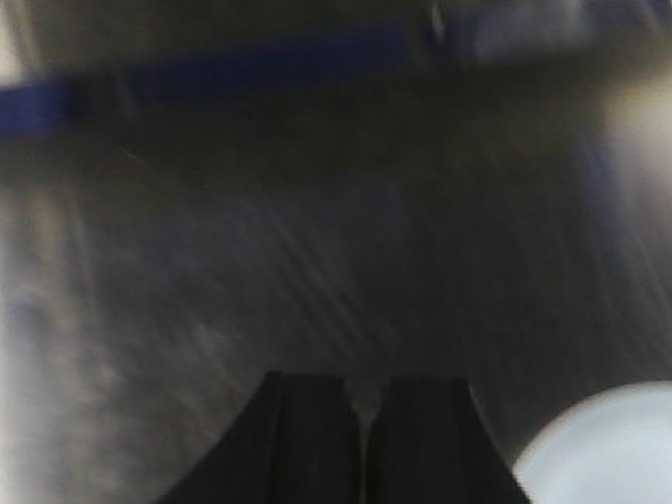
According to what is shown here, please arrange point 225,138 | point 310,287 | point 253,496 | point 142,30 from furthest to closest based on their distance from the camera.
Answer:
point 225,138 > point 310,287 > point 142,30 > point 253,496

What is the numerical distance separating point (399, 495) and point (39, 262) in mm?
300

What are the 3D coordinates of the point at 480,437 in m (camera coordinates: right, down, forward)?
(0.019, 0.024, 0.100)

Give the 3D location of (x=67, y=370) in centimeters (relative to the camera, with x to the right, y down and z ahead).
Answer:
(-11.4, 5.0, 33.1)

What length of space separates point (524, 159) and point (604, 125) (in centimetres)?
5.0

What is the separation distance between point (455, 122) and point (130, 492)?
23.3 cm

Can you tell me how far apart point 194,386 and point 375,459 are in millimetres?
244

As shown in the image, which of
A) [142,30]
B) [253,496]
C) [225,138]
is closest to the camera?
[253,496]

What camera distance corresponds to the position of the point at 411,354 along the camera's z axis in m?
0.341

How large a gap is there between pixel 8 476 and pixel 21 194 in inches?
5.14

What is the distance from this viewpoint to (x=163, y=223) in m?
0.363

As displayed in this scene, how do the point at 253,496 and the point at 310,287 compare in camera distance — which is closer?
the point at 253,496

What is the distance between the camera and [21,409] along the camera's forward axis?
1.057 feet

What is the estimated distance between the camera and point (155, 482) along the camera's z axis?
313 mm

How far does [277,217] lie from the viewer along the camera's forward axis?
1.202 feet

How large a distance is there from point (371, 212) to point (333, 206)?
1.8 cm

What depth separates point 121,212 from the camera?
0.364 meters

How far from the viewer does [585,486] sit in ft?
1.067

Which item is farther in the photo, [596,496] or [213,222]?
[213,222]

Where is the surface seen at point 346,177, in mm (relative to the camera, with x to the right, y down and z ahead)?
(5, -37, 377)

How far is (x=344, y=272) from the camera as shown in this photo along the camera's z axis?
356 millimetres

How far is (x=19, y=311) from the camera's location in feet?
1.120
